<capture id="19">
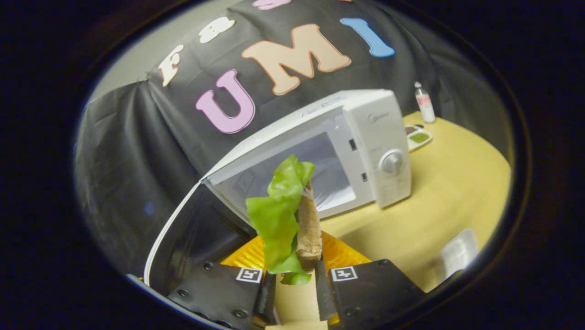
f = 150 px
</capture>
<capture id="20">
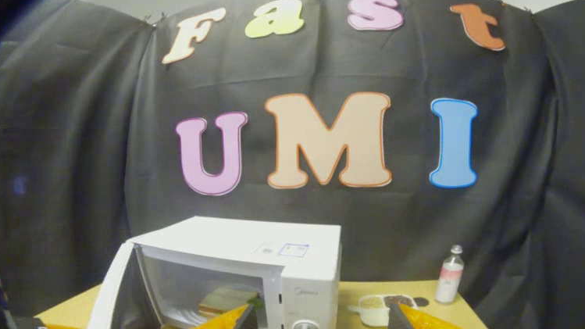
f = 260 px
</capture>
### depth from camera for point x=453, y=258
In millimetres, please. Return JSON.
{"value_mm": 504}

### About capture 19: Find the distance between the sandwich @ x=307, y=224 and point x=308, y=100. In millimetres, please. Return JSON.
{"value_mm": 562}

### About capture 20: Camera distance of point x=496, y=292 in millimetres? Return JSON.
{"value_mm": 571}

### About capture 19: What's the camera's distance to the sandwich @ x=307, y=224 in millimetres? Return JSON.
{"value_mm": 100}

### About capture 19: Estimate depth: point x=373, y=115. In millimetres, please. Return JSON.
{"value_mm": 173}

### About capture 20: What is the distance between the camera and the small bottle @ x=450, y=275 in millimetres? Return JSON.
{"value_mm": 488}

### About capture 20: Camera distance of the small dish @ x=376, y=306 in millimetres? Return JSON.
{"value_mm": 516}

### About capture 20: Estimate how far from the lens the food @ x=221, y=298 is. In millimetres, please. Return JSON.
{"value_mm": 495}

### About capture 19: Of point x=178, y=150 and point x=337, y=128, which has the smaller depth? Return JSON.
{"value": "point x=337, y=128"}

